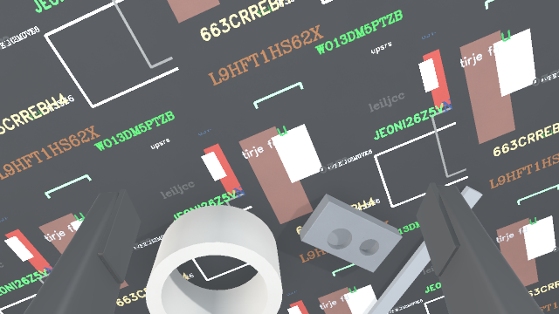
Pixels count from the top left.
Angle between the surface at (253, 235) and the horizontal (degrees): 90
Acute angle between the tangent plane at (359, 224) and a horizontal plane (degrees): 0
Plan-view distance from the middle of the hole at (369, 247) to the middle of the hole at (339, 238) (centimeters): 2.7
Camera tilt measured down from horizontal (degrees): 66
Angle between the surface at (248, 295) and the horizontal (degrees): 90
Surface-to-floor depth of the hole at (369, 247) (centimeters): 0.8
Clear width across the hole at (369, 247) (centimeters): 1.7
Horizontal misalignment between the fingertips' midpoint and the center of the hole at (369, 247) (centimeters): 16.4
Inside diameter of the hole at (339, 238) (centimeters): 2.1
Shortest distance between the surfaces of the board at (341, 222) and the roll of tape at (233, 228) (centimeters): 2.1
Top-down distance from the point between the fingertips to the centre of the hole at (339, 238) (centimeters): 14.3
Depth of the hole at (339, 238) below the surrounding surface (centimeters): 0.5
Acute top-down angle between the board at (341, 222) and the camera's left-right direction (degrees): 30
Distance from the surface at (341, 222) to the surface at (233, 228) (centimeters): 8.6
